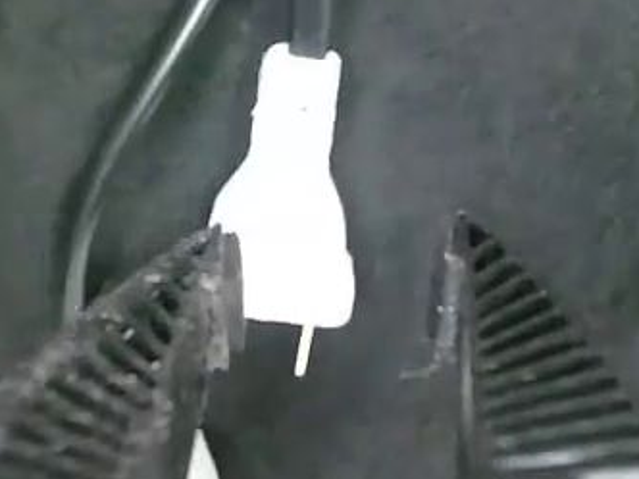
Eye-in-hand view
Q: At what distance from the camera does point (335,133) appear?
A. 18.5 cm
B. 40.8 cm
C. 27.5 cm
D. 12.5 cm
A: D
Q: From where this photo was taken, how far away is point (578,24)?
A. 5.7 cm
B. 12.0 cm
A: B
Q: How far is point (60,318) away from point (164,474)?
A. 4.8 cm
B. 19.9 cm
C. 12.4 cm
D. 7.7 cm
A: A
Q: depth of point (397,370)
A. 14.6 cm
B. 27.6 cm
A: A
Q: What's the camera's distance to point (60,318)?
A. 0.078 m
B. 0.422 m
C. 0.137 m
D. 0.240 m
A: C
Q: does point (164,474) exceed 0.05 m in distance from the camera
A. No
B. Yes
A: B
